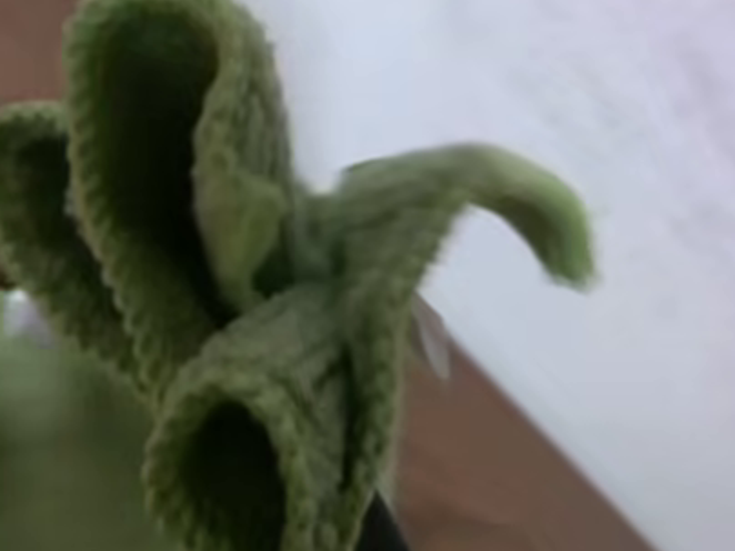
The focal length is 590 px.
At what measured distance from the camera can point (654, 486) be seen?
15.38 inches

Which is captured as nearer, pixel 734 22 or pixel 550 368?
pixel 734 22

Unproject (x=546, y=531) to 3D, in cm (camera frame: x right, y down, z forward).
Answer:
(10.0, 14.6, 34.9)

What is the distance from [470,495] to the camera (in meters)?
0.31

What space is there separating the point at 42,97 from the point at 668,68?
0.23 meters

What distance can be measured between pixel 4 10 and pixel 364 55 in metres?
0.14

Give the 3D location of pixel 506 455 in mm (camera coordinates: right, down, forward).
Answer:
(76, 100, 340)

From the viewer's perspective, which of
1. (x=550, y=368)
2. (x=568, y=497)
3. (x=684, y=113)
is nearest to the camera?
(x=684, y=113)

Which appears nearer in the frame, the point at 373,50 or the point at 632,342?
the point at 373,50

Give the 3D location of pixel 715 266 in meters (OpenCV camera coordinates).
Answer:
(0.150, -0.004, 0.275)

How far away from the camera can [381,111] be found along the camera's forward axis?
256 mm

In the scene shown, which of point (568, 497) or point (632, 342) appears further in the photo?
point (568, 497)

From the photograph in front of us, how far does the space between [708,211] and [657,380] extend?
10.9 cm

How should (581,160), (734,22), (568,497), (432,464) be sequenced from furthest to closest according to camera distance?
(568,497), (432,464), (581,160), (734,22)

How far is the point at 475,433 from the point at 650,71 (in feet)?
0.63

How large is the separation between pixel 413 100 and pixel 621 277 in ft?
0.42

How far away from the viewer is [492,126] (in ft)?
0.82

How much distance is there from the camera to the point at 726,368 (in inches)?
12.31

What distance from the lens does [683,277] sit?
0.28 metres

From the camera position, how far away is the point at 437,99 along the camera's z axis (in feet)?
0.81

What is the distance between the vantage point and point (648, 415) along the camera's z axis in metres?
0.35

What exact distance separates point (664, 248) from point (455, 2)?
142 millimetres

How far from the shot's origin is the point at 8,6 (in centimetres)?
19.9
